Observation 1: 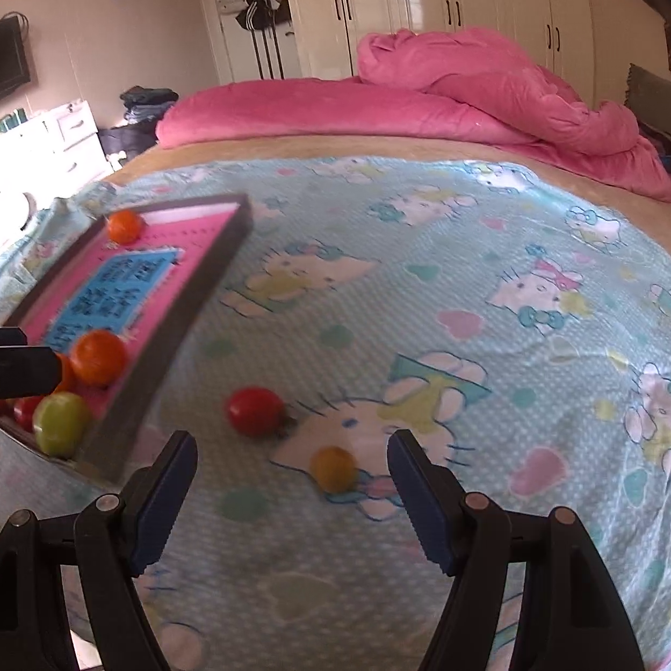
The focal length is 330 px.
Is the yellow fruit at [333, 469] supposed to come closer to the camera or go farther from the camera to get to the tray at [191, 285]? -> Farther
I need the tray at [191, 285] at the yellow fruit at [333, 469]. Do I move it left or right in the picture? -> Right
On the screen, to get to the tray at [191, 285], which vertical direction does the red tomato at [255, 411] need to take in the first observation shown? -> Up
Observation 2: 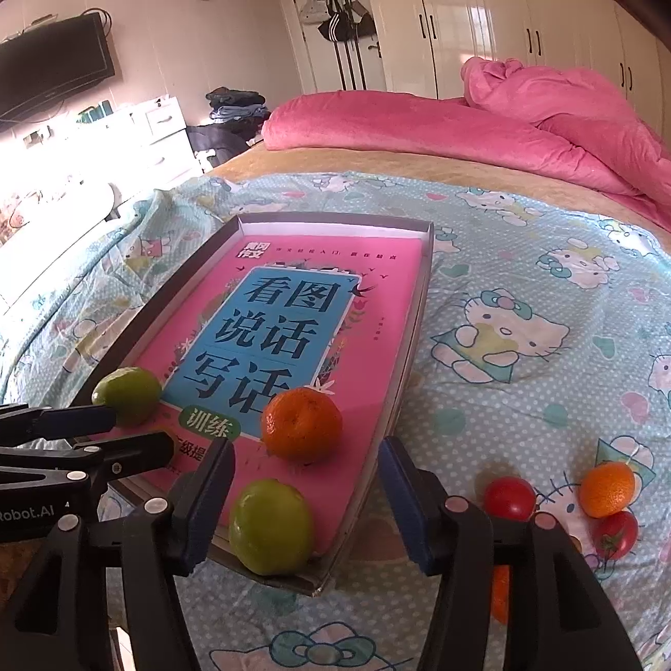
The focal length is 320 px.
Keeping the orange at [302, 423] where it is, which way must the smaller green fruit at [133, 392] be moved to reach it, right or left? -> Right
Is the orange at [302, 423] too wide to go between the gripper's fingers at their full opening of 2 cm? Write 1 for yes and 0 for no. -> 1
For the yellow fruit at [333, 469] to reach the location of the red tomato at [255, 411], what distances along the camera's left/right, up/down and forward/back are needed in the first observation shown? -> 4.0 cm to the left; 2.6 cm up; 1.9 cm forward
